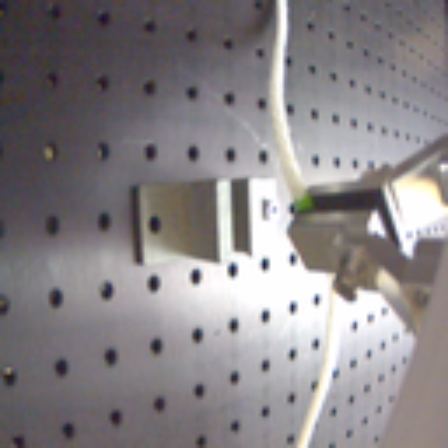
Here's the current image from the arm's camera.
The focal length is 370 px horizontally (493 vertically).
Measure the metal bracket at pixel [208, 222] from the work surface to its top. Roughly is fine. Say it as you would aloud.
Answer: Thirty millimetres.
